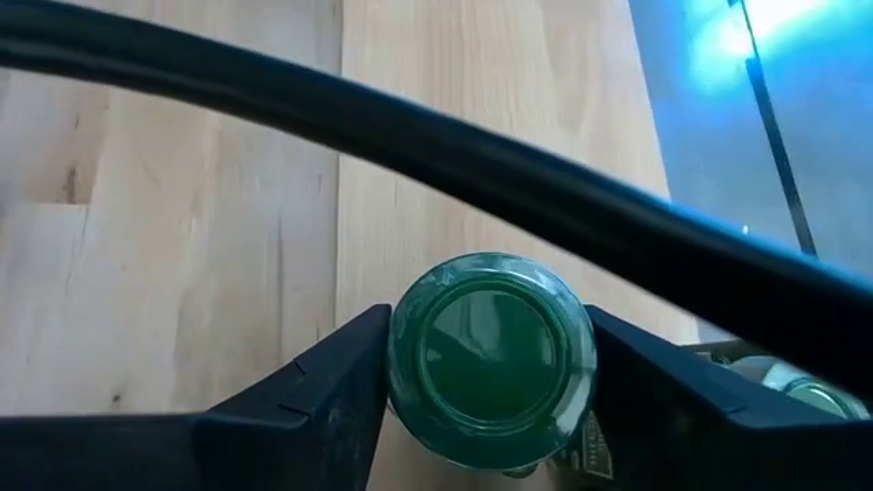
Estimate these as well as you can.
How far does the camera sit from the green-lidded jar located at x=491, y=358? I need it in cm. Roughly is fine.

~9 cm

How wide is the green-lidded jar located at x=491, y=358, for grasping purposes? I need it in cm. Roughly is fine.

~4 cm

